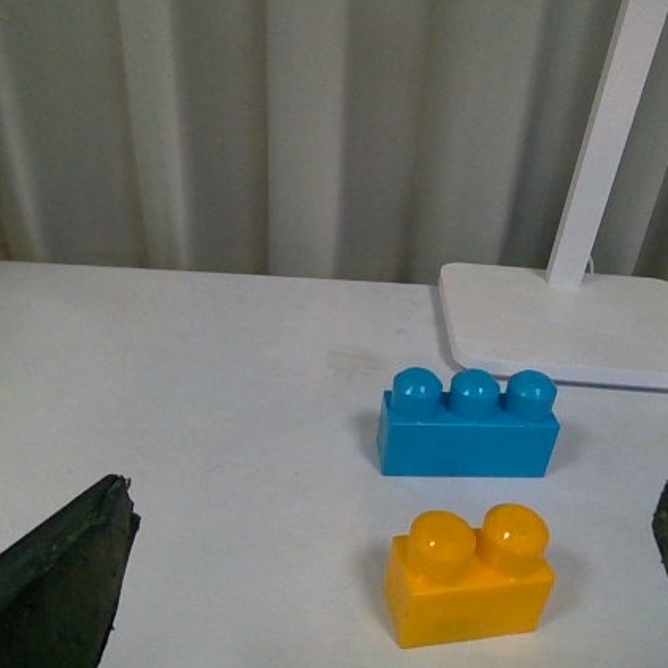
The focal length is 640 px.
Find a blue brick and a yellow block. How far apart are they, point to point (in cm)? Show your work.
Blue brick: at (472, 429), depth ≈ 34.9 cm
Yellow block: at (460, 583), depth ≈ 25.7 cm
Gap in the image plane ≈ 6.1 cm
Depth gap = 34.9 - 25.7 = 9.2 cm
Total distance = √(gap in the image plane² + depth gap²) = √(6.1² + 9.2²) = 11.0 cm
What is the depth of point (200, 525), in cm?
33.0
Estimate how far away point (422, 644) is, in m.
0.276
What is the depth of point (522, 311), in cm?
51.9
